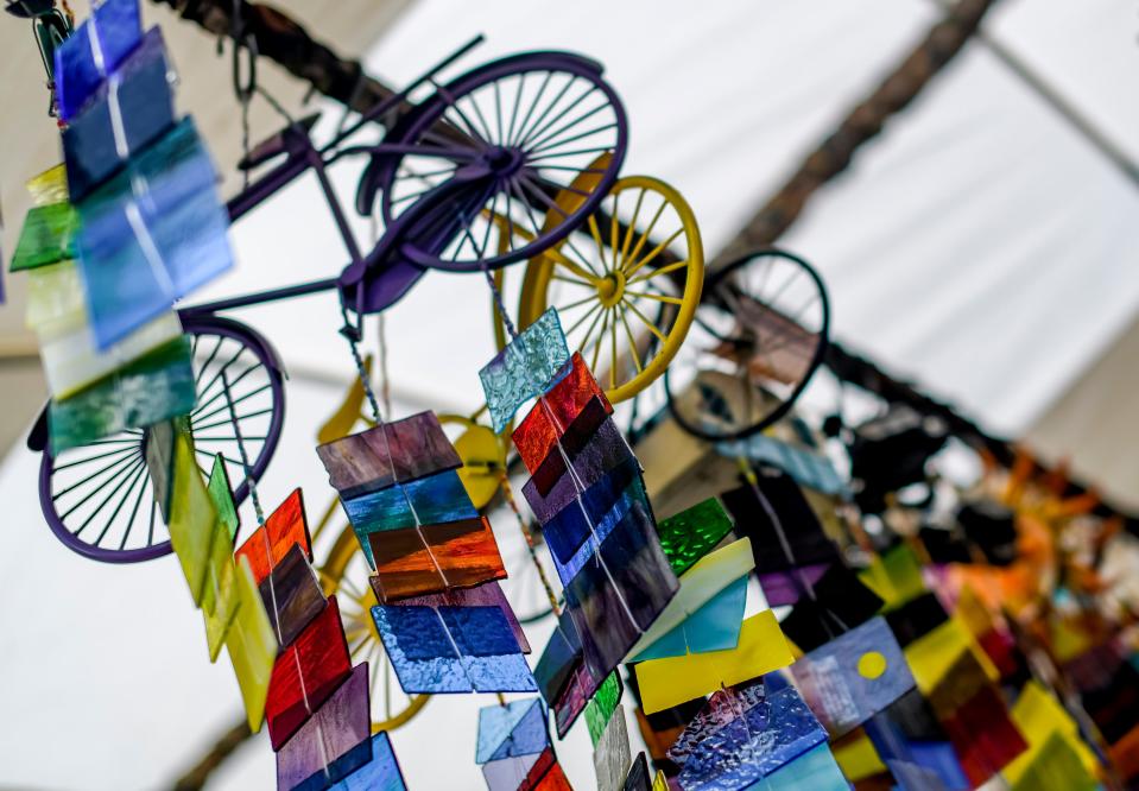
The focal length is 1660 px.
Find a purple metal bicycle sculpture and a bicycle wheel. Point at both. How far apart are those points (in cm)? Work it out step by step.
Purple metal bicycle sculpture: at (428, 227), depth ≈ 63.7 cm
Bicycle wheel: at (504, 157), depth ≈ 63.6 cm
Offset across the image ≈ 4.0 cm
Depth offset = 63.7 - 63.6 = 0.1 cm
Total distance = √(offset across the image² + depth offset²) = √(4.0² + 0.1²) = 4.0 cm
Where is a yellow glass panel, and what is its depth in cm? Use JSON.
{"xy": [251, 645], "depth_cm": 49.2}
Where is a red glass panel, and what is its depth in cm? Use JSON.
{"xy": [307, 675], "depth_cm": 52.3}
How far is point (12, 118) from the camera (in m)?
0.692
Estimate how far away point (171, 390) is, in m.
0.488
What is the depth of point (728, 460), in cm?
79.2
